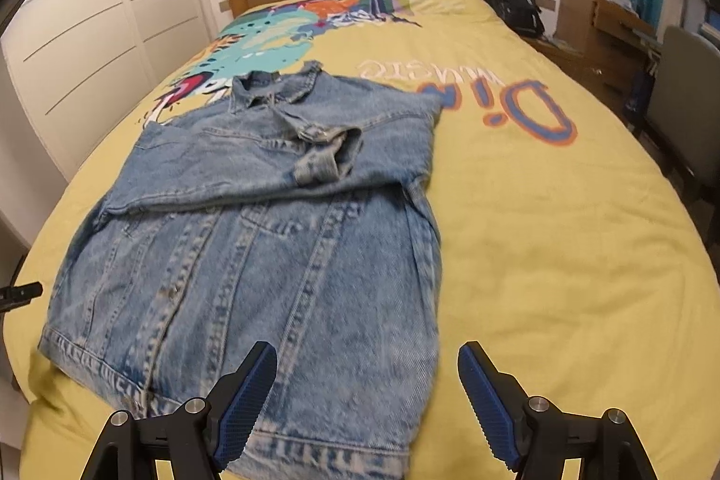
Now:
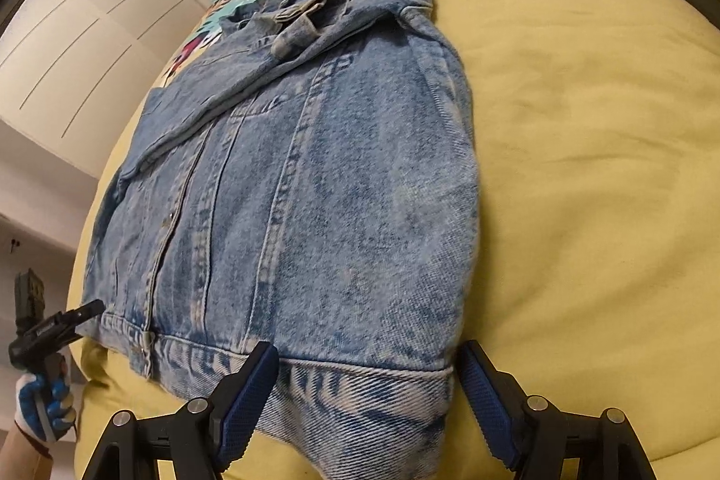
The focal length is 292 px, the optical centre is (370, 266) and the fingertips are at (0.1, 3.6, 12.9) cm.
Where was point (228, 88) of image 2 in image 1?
[245, 187]
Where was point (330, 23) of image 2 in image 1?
[345, 160]
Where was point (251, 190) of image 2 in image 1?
[266, 305]
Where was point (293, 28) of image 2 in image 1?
[318, 161]
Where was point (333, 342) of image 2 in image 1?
[339, 433]
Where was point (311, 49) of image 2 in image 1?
[328, 188]
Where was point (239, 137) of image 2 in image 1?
[255, 249]
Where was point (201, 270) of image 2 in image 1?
[214, 356]
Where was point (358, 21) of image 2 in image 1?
[373, 180]
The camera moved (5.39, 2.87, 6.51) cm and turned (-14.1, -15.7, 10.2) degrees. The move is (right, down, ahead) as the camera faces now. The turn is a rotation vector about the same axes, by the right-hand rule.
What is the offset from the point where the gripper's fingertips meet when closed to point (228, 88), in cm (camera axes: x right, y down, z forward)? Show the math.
Same point in image 1: (245, 187)
Lens distortion: too large to triangulate
Depth by eye ≈ 19.6 cm
Right of the camera ≈ -12.3 cm
Down from the camera ≈ -15.4 cm
Offset = (right, down, depth) - fingertips = (-12.3, -15.4, 19.6) - (0.1, 3.6, 12.9) = (-12.4, -19.0, 6.7) cm
If I closed now, would that point be between the fingertips? no
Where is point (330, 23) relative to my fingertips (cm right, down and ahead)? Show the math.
Same point in image 1: (345, 160)
Lens distortion: too large to triangulate
Depth by eye ≈ 16.8 cm
Right of the camera ≈ -3.1 cm
Down from the camera ≈ -19.0 cm
Offset = (right, down, depth) - fingertips = (-3.1, -19.0, 16.8) - (0.1, 3.6, 12.9) = (-3.2, -22.6, 3.9) cm
If I closed now, would that point be between the fingertips? no
